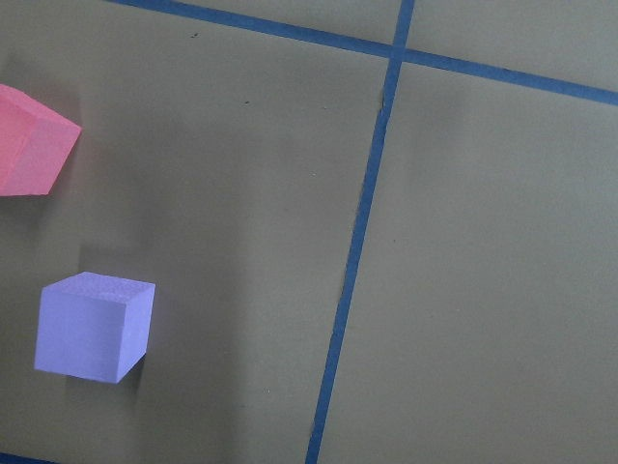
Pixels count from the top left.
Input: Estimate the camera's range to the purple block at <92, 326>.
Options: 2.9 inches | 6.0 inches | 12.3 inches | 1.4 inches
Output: 12.3 inches
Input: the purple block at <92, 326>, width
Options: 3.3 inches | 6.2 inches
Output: 3.3 inches
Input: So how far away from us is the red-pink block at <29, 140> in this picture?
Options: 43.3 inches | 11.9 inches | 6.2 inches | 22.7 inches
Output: 11.9 inches
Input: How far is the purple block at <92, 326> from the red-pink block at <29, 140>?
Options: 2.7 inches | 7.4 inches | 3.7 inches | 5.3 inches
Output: 5.3 inches
